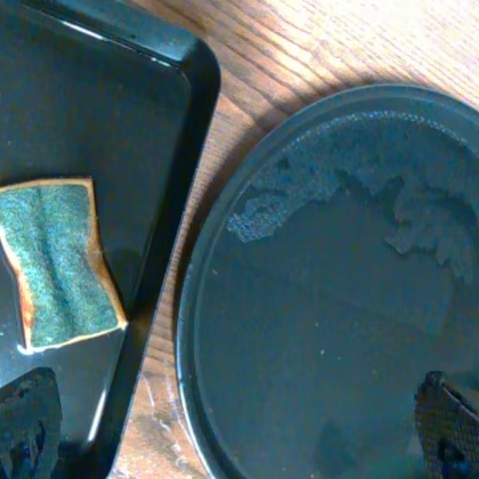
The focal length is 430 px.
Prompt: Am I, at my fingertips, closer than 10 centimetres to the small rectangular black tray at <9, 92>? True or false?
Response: false

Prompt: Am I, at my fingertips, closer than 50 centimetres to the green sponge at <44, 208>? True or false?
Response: true

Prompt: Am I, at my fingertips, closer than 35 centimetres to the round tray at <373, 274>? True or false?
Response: true

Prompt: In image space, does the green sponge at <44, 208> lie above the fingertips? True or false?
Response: true

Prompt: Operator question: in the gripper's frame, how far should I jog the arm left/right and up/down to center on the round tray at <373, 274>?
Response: right by 10.8 centimetres, then down by 10.3 centimetres

